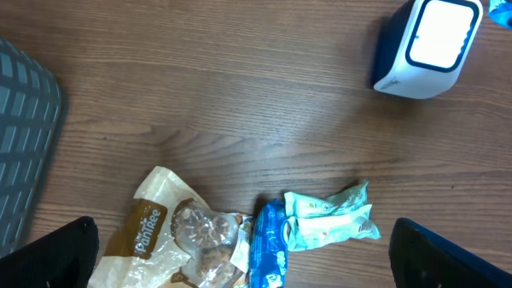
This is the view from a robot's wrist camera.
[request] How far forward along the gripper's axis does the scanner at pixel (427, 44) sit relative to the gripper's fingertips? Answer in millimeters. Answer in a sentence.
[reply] The scanner at pixel (427, 44) is 288 mm ahead.
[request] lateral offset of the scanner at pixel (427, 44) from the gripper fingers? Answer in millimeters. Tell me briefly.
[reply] Should be 234 mm to the right.
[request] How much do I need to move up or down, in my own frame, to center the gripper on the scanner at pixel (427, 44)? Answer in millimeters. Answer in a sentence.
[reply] Move 23 mm up.
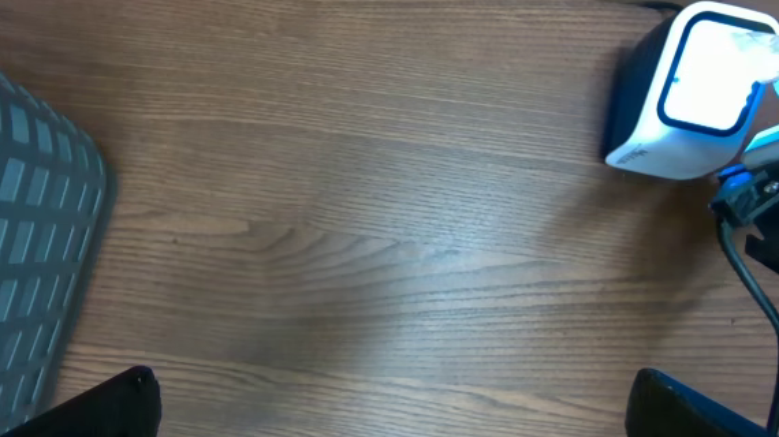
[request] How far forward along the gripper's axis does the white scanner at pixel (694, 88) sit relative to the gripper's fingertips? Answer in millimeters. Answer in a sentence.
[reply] The white scanner at pixel (694, 88) is 287 mm ahead.
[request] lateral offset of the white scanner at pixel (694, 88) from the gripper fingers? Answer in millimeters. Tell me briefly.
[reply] Should be 238 mm to the right.
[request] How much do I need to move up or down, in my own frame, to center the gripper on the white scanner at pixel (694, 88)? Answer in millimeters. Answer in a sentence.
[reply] Move 26 mm up.
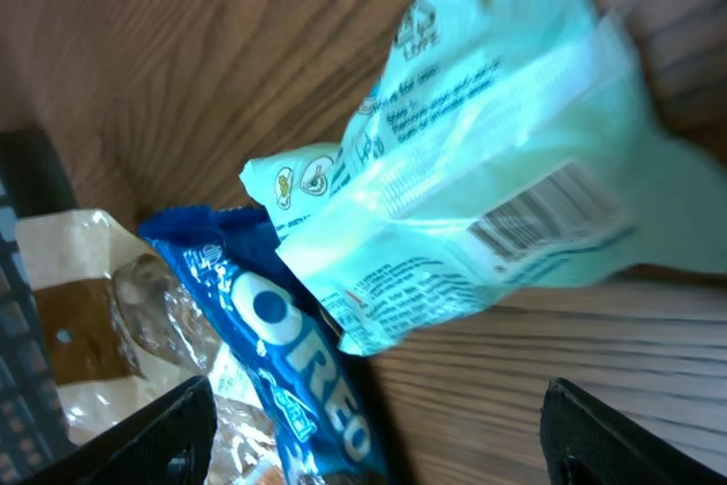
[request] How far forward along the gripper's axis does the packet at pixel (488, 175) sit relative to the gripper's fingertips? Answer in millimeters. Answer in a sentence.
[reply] The packet at pixel (488, 175) is 9 mm ahead.
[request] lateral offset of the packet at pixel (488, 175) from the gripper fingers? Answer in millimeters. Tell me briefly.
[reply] Should be 21 mm to the right.
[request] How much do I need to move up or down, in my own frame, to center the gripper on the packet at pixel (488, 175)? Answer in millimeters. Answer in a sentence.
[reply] Move 48 mm up.
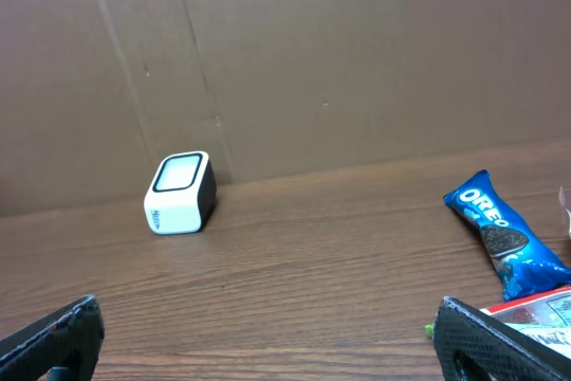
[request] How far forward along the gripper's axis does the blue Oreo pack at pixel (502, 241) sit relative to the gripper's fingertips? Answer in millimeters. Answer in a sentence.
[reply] The blue Oreo pack at pixel (502, 241) is 200 mm ahead.
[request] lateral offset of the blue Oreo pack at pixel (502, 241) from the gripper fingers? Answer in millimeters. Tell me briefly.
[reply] Should be 221 mm to the right.
